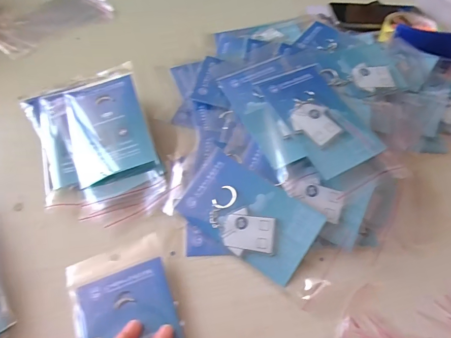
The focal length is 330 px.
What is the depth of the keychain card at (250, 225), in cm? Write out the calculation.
Edge pixels: (193, 179), (306, 253)
True size ≈ 13.9 cm
Apparent size = √((306 - 193)² + (253 - 179)²) = 135 px
Distance = focal length × true size / apparent size = 330 × 13.9 / 135 = 34.0 cm
